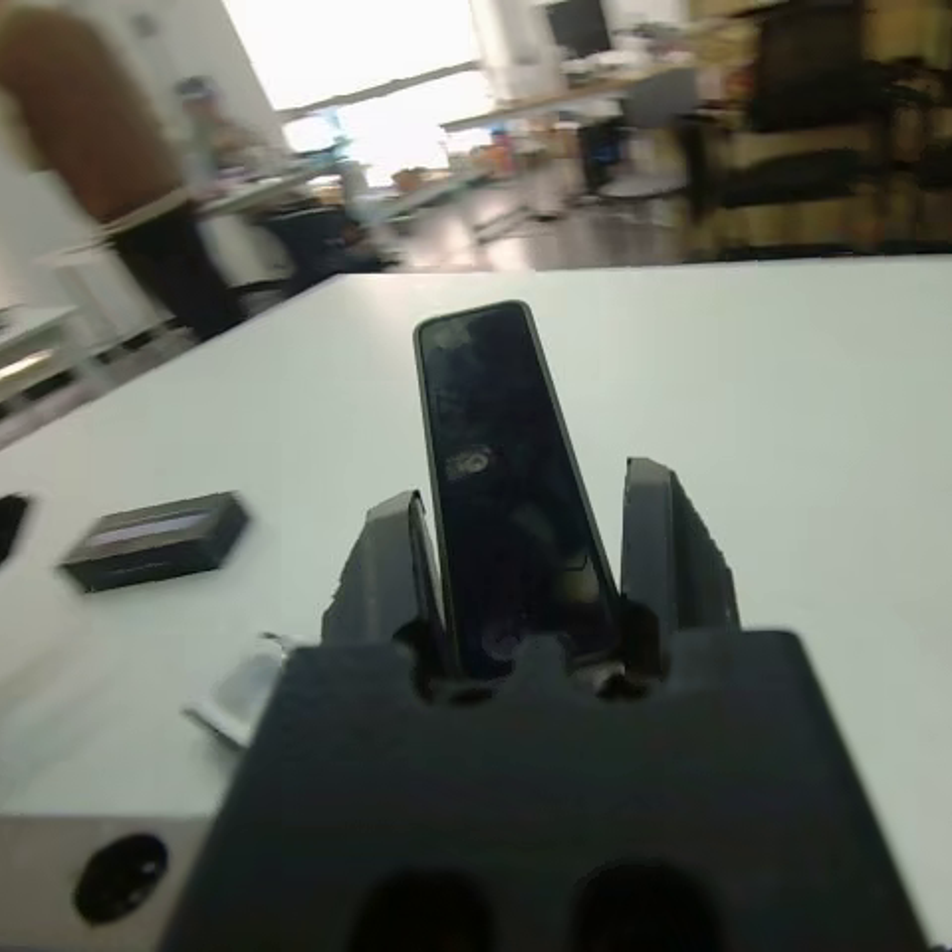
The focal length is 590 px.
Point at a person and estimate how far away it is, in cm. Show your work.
Position in the image: (86, 147)
Edge pixels: (61, 183), (160, 124)
Size in the image = √((160 − 61)² + (183 − 124)²) = 115 px
Actual size ≈ 36.0 cm
Depth = focal length × actual size / size in the image = 590 × 36.0 / 115 = 184.7 cm
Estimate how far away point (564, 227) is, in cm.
359.9
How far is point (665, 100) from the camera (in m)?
2.304
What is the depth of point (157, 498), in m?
0.487
